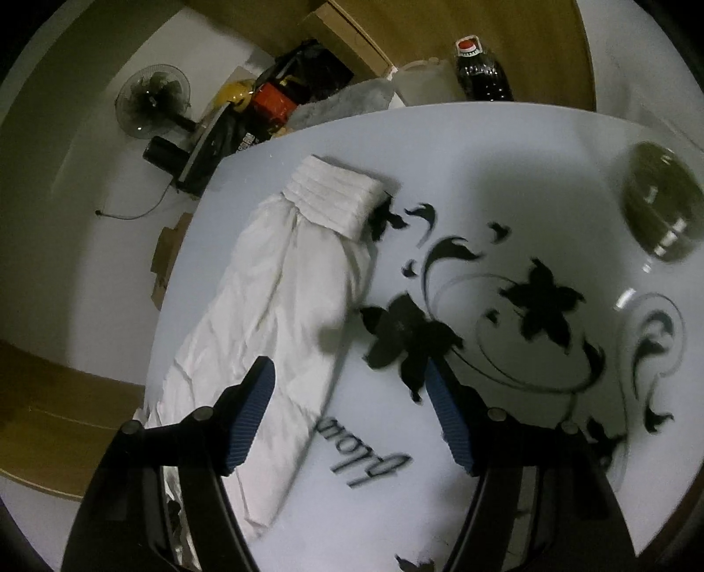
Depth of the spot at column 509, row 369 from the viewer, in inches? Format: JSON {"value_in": 3.8}
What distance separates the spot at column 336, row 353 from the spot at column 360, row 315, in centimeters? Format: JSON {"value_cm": 2.6}
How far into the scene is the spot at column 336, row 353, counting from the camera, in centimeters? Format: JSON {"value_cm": 14.9}
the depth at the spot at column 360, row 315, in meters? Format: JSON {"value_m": 0.155}
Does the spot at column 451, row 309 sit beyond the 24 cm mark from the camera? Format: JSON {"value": false}
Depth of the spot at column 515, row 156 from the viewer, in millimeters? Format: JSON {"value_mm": 116}
